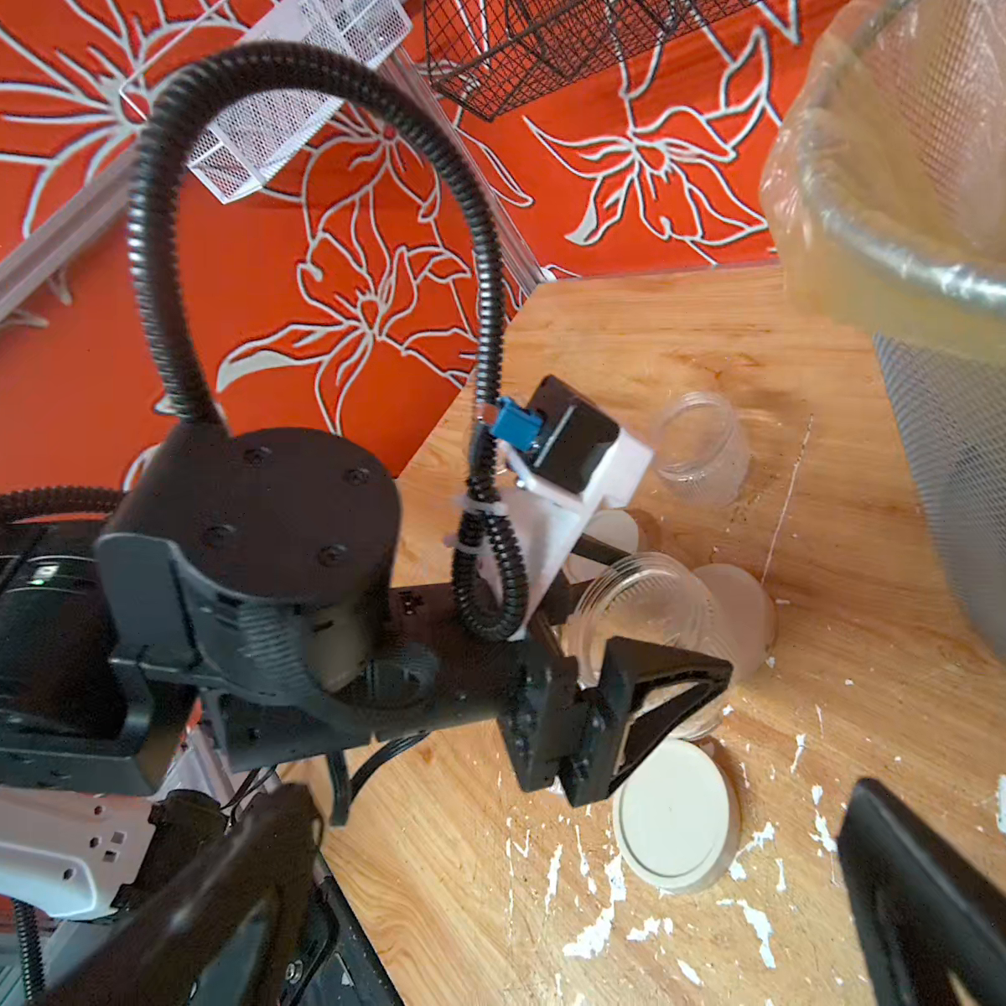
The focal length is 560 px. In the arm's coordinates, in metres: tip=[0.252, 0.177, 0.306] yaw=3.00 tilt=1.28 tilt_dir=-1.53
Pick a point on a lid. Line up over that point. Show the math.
Lid: pixel (676, 815)
Where the gripper would land: (885, 983)
Error right in the image ≈ -0.095 m
Error up in the image ≈ 0.080 m
Image right, in the arm's axes = (cos(yaw), sin(yaw)) = (cos(3.00), sin(3.00)) = (-0.990, 0.141)
Image up, in the arm's axes = (-sin(yaw), cos(yaw)) = (-0.141, -0.990)
Move = error right * image right + error up * image up = -0.095 * (-0.990, 0.141) + 0.080 * (-0.141, -0.990) = (0.083, -0.093) m
Goal = tip + move = (0.252, 0.177) + (0.083, -0.093) = (0.335, 0.084) m
Distance to move = sqrt(0.083^2 + (-0.093)^2) = 0.125 m
Lined up before moving (within 0.02 m)? 0.125 >= 0.02, so no
